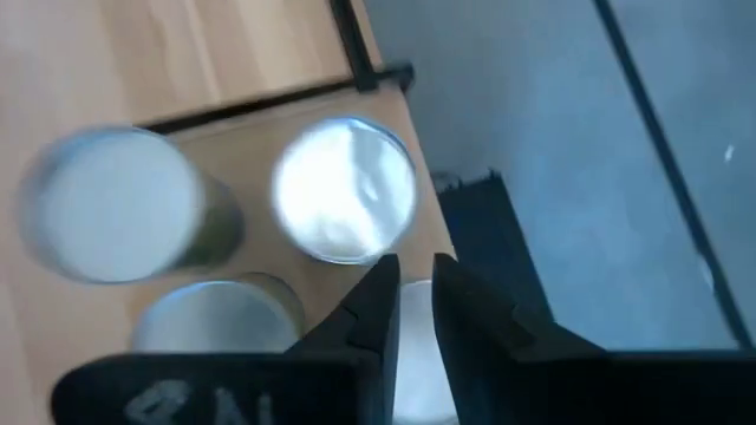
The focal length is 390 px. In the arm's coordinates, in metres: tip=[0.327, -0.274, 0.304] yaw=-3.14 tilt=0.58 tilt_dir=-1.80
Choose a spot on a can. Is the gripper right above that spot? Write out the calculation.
Can: pixel (345, 182)
Where the gripper would land: (343, 288)
Offset right in the picture ≈ -0.016 m
Offset up in the picture ≈ 0.045 m
Picture right, in the arm's axes = (cos(yaw), sin(yaw)) = (cos(-3.14), sin(-3.14)) = (-1.000, -0.002)
Picture up, in the arm's axes = (-sin(yaw), cos(yaw)) = (0.002, -1.000)
Move = offset right * picture right + offset up * picture up = -0.016 * (-1.000, -0.002) + 0.045 * (0.002, -1.000) = (0.016, -0.045) m
Goal = tip + move = (0.327, -0.274) + (0.016, -0.045) = (0.343, -0.319) m
Length of the move = sqrt(0.016^2 + (-0.045)^2) = 0.048 m
Lined up (within 0.02 m)? 0.048 >= 0.02, so no
